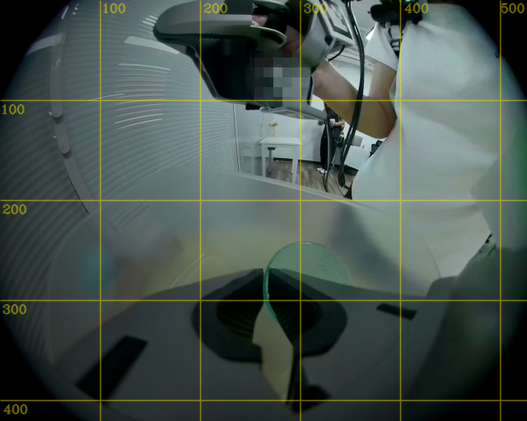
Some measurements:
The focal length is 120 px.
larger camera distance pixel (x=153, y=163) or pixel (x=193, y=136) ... pixel (x=193, y=136)
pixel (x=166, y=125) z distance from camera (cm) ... 38.1
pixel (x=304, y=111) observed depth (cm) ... 10.5
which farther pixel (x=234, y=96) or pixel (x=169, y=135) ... pixel (x=169, y=135)
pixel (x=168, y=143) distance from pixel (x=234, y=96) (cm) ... 51.4
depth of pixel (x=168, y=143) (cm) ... 42.4
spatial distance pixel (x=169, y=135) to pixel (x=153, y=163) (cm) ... 14.5
